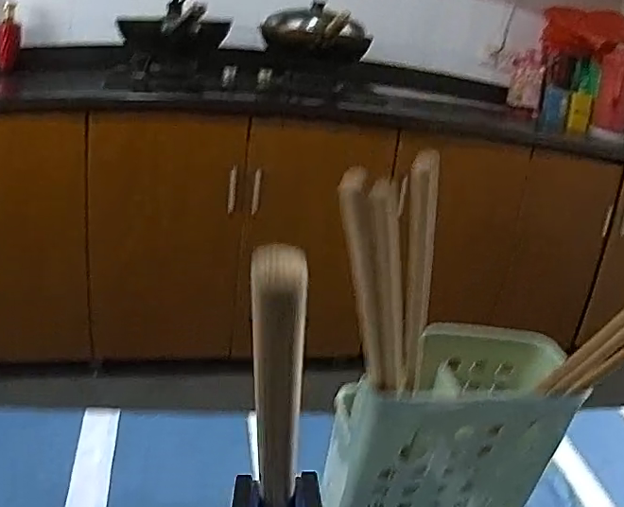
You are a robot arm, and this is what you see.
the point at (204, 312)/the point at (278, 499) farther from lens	the point at (204, 312)
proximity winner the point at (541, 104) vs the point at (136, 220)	the point at (136, 220)
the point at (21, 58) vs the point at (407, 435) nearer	the point at (407, 435)
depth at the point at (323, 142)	142 cm
